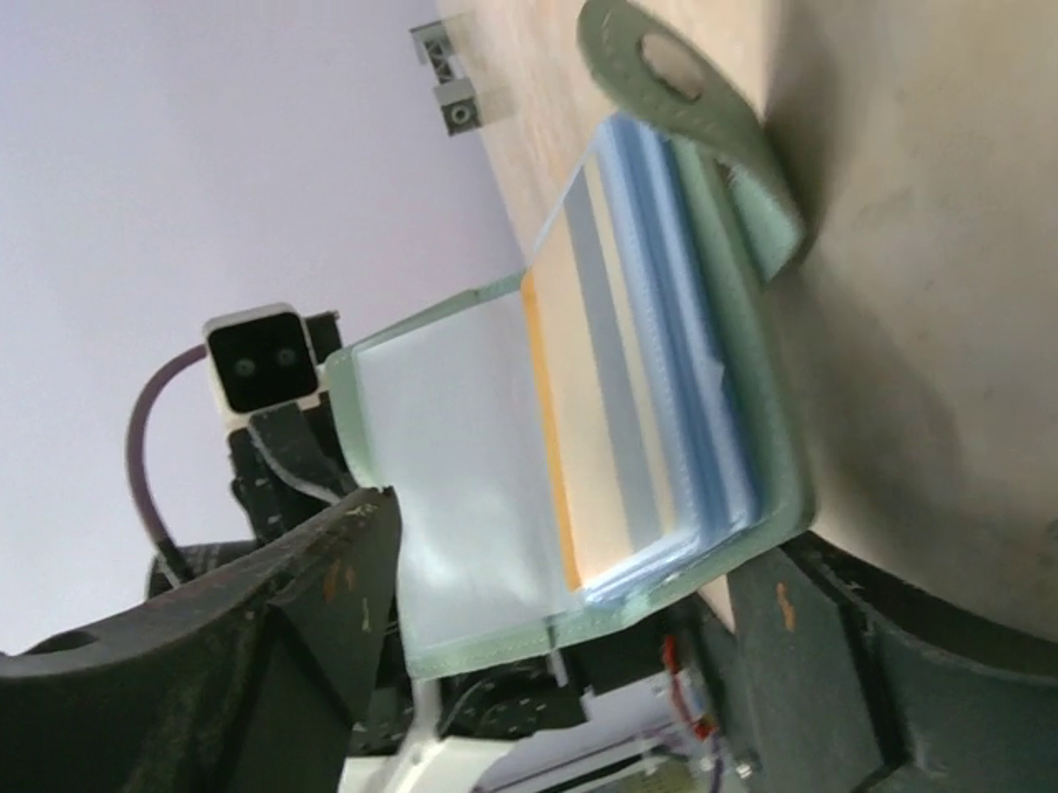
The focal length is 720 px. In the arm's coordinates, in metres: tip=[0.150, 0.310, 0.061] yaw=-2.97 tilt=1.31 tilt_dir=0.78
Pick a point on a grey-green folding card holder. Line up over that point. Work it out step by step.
Grey-green folding card holder: at (653, 73)
Where the gripper would land: (576, 492)
Offset right in the picture ~ -0.050 m (measured in the arm's xy plane; from this camera angle, the point appears right of the landing spot)
Offset up in the picture ~ 0.060 m
Picture right, in the arm's axes = (cos(yaw), sin(yaw)) = (cos(-2.97), sin(-2.97)) = (-0.985, -0.171)
Picture up, in the arm's axes = (-sin(yaw), cos(yaw)) = (0.171, -0.985)
Move = offset right * picture right + offset up * picture up = -0.050 * (-0.985, -0.171) + 0.060 * (0.171, -0.985) = (0.060, -0.051) m
Target = tip + move = (0.150, 0.310) + (0.060, -0.051) = (0.210, 0.259) m
Distance to move = sqrt(0.060**2 + (-0.051)**2) = 0.079 m
Lined up to begin with (within 0.02 m)? 0.079 >= 0.02, so no
